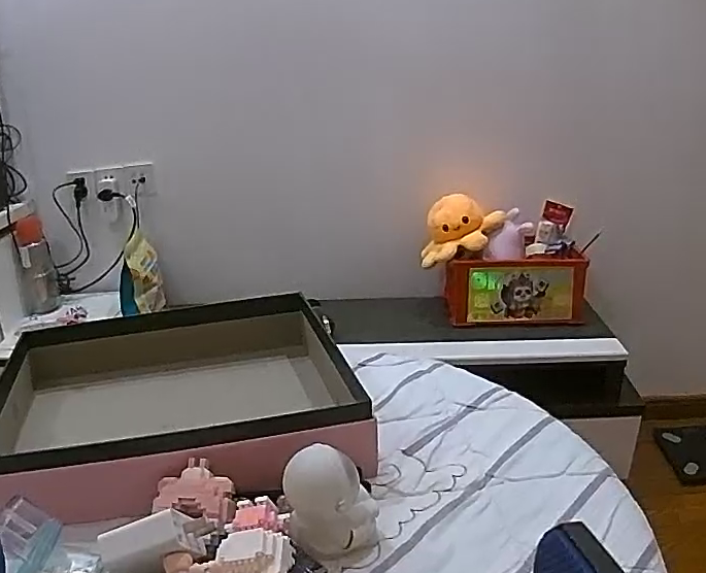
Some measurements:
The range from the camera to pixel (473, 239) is 140.8cm.
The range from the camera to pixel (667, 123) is 150.8cm.
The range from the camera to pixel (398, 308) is 157.0cm.
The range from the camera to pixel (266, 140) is 155.0cm.
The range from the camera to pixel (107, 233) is 160.7cm.
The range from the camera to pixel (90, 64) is 148.5cm.
